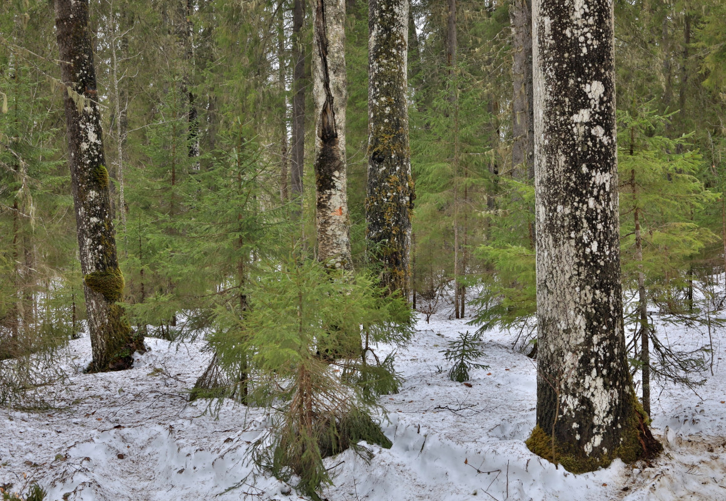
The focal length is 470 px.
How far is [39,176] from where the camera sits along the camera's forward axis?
984 cm

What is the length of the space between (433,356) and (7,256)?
8.27 metres

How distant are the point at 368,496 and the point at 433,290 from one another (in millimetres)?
12286

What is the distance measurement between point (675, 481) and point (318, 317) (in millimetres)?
3077

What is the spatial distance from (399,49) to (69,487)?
280 inches

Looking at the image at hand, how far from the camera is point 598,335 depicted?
3.78 m

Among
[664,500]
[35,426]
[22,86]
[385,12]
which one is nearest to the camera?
[664,500]

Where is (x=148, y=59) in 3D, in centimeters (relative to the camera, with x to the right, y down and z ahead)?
(-662, -591, 1442)

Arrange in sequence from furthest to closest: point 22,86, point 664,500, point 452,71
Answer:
point 452,71 → point 22,86 → point 664,500

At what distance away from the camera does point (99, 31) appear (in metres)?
14.3

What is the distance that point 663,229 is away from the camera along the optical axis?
5129 mm

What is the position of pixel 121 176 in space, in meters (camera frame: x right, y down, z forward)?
(-5.57, -1.71, 10.75)

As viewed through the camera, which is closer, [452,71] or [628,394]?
[628,394]

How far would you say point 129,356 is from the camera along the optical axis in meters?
7.73

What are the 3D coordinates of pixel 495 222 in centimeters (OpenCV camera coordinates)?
(366, -77, 1284)

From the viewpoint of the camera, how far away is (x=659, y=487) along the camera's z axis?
11.6 feet

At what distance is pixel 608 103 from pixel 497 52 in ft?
33.4

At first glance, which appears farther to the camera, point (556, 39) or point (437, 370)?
point (437, 370)

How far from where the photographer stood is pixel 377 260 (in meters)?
7.46

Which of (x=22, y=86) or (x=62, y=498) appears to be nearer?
(x=62, y=498)

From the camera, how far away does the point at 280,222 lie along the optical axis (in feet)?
18.9

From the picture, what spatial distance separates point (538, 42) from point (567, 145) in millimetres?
954

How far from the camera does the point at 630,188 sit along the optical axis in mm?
5004
